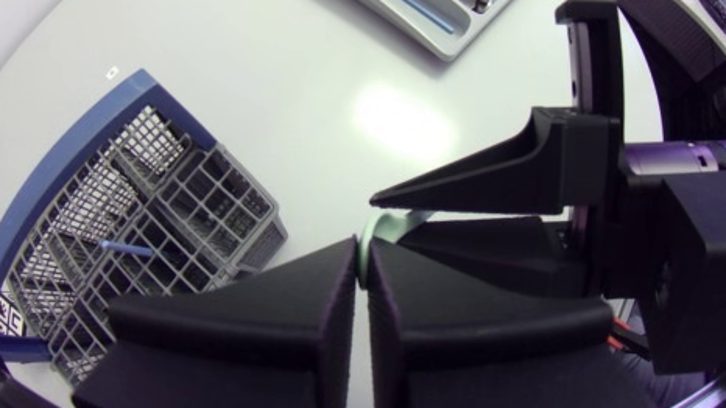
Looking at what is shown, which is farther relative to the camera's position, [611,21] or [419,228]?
[419,228]

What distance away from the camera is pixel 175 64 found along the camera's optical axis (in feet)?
1.189

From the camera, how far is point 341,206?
0.348 meters

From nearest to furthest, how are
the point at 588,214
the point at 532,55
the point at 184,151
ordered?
the point at 588,214 < the point at 184,151 < the point at 532,55

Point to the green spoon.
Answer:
(384,229)

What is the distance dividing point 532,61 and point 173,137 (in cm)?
45.1

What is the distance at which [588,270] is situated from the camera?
0.371 feet

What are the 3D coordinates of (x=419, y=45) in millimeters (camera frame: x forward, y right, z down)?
(406, 72, -196)

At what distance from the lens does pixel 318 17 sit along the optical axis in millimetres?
399

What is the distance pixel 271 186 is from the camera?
345 mm

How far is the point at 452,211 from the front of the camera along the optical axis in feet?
0.412

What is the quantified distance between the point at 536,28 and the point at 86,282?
617 millimetres

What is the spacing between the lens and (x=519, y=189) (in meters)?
0.110

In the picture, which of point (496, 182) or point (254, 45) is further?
point (254, 45)

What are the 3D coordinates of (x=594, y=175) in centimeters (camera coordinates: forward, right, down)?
(10.1, 7.8, -0.7)

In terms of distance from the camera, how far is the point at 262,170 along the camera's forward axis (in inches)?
13.65

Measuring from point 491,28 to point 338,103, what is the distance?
25.4 cm

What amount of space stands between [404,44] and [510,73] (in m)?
0.147
